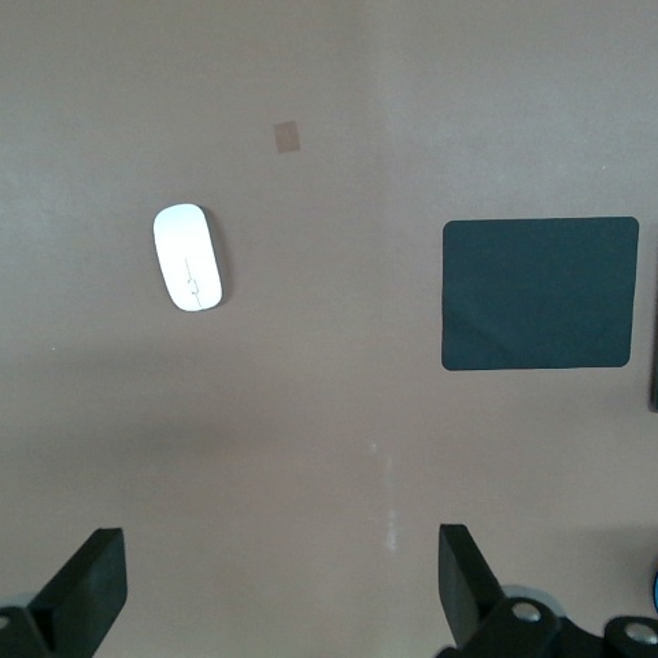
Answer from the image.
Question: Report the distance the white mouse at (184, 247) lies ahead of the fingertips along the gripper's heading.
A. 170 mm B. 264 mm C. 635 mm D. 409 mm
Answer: D. 409 mm

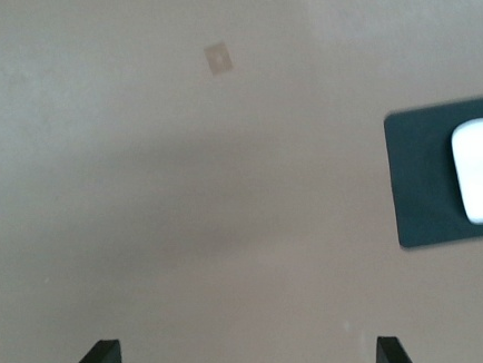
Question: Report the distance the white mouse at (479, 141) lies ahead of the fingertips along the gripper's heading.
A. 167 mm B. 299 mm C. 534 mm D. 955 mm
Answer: B. 299 mm

